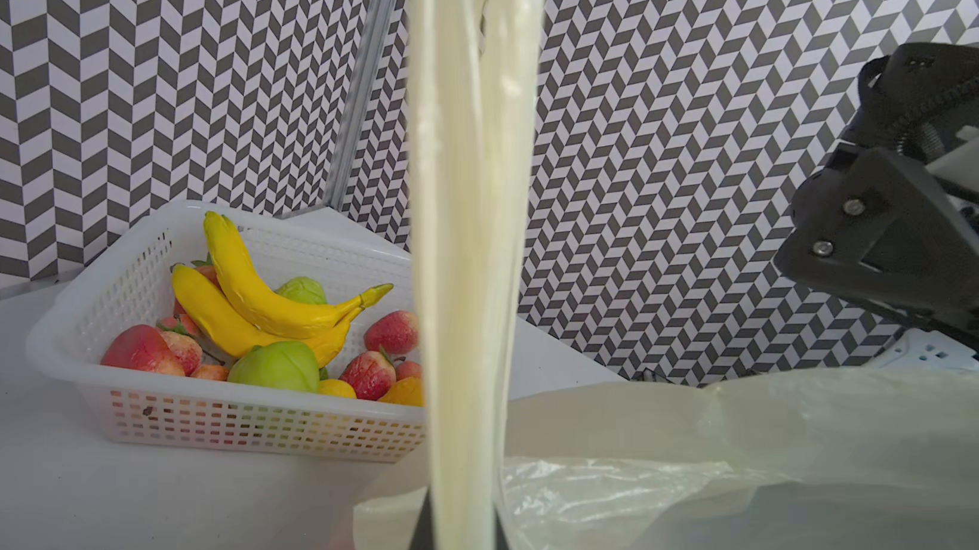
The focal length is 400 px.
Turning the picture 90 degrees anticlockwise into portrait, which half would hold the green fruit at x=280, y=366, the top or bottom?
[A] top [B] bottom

B

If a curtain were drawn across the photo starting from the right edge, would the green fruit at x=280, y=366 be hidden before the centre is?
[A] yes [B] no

B

